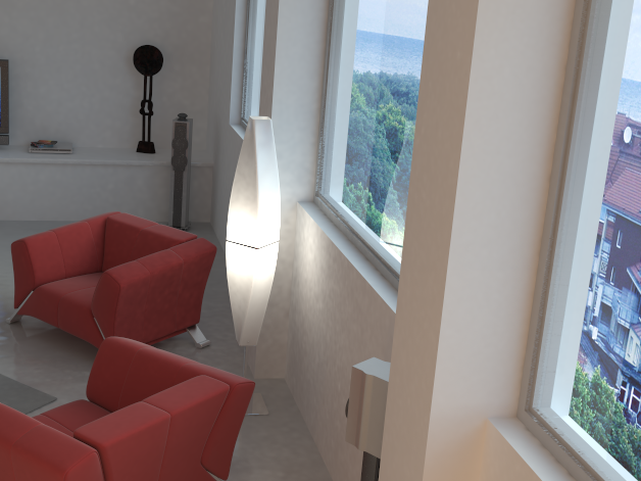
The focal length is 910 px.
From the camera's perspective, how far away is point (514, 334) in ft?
9.89

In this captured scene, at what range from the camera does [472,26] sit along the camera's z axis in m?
2.70

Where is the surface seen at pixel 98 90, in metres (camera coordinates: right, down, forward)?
(-2.34, -1.58, 9.32)

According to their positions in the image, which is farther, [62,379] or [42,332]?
[42,332]

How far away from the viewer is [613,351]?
8.55 ft

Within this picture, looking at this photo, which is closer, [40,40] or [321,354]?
[321,354]

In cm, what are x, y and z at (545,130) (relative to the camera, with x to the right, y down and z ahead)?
(69, -34, 283)

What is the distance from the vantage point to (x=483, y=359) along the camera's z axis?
3013 millimetres

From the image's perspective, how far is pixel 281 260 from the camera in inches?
227

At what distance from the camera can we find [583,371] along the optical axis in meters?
2.76

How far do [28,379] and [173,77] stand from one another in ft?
15.3

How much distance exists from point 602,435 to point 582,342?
0.88 ft

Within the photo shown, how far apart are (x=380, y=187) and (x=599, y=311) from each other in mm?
1973

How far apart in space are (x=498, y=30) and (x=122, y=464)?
7.48 feet

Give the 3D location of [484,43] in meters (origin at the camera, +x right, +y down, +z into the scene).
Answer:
(0.48, -0.58, 2.69)

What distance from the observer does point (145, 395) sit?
444cm

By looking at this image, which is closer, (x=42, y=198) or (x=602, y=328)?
(x=602, y=328)

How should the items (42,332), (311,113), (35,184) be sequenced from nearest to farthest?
(311,113) → (42,332) → (35,184)

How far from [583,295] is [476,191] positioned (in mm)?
434

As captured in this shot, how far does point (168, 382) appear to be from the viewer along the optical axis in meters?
4.38

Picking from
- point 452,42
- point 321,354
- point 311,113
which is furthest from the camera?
point 311,113

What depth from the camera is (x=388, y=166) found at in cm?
441

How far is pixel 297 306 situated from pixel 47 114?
483 cm
